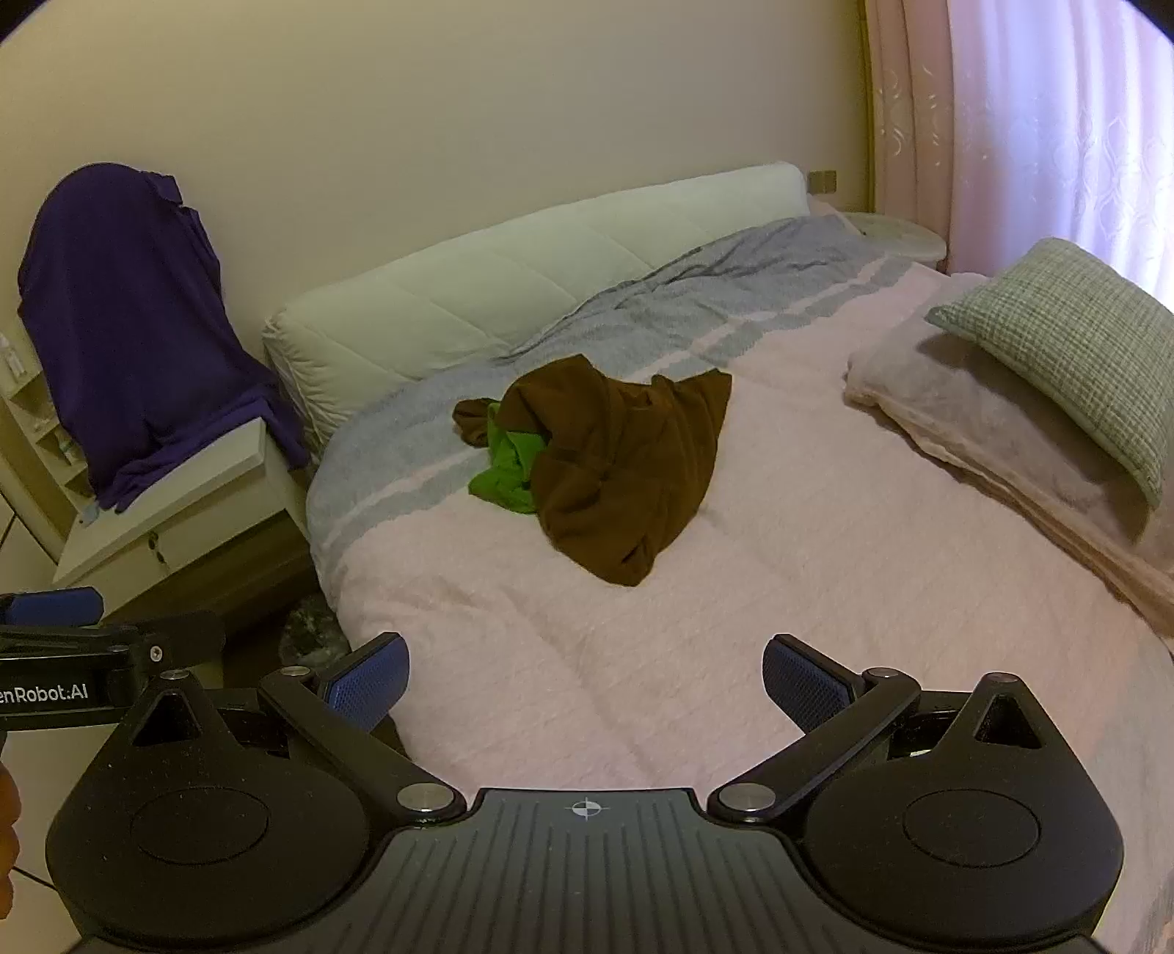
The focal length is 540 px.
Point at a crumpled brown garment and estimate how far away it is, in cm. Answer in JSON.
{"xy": [623, 462], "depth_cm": 71.8}
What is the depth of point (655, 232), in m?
1.167
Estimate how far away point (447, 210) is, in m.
1.061
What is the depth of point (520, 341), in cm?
111.3
